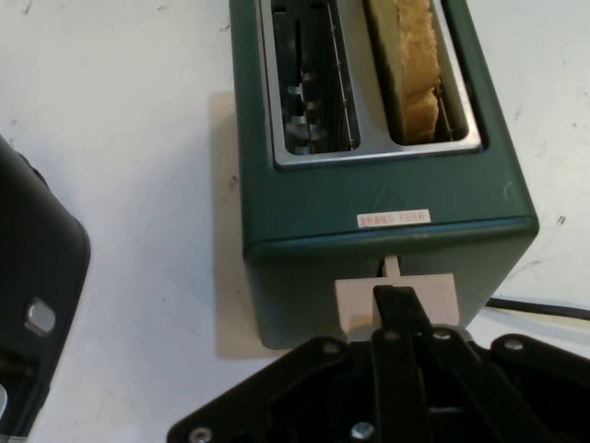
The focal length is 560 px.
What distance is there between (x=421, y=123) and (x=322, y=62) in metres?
0.128

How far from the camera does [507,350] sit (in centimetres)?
13.3

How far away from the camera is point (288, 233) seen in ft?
0.783

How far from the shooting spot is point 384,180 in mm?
247

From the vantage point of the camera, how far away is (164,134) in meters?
0.470

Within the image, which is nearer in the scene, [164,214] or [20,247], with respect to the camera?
[20,247]

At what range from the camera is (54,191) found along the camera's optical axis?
0.447m

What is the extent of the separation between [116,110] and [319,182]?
0.975 ft

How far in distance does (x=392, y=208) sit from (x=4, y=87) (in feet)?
1.350

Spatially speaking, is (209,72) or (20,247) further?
(209,72)

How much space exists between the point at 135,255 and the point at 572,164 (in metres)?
0.348

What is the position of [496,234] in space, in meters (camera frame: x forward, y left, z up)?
(0.237, -0.085, -0.006)

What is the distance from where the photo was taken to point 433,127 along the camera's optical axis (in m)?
0.261

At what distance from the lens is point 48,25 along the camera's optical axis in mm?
532

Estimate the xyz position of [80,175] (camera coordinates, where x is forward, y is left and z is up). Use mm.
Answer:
(454, 174, 36)

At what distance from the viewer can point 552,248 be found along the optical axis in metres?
0.414

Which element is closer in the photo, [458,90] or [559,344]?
[458,90]
